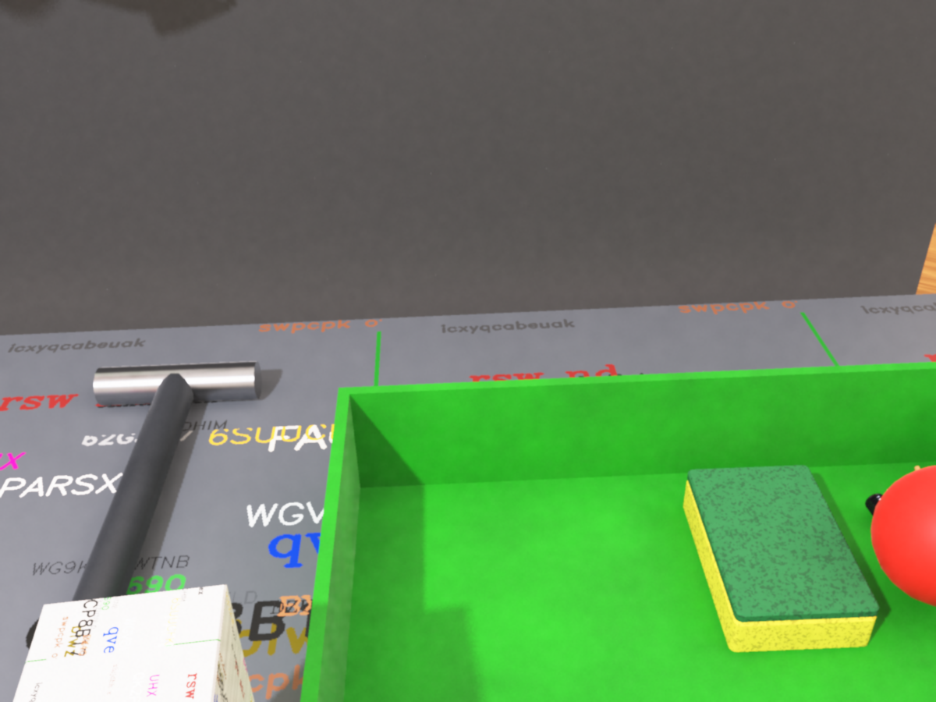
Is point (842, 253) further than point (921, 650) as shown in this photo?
Yes

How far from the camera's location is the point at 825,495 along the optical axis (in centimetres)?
56.8

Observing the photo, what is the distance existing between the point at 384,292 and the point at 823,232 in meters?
0.386

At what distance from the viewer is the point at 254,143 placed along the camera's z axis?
751 millimetres

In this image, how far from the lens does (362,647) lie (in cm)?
48.2

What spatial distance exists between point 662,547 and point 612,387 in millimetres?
95

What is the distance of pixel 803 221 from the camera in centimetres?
81.3

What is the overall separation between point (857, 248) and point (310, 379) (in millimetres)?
493

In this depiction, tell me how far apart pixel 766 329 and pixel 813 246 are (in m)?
0.144

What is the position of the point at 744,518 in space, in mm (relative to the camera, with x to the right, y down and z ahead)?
(150, 91, 512)

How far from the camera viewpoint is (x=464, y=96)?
2.421ft

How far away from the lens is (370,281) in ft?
2.706

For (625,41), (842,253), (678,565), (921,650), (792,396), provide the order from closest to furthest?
(921,650) < (678,565) < (792,396) < (625,41) < (842,253)

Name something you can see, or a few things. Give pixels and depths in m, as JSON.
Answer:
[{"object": "hammer", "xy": [151, 455], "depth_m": 0.581}]

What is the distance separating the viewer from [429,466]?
1.889ft

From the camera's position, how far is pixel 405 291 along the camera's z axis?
2.730 ft

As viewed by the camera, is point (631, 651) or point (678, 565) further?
point (678, 565)

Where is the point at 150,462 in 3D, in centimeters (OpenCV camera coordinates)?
(-19.4, 6.8, 57.5)
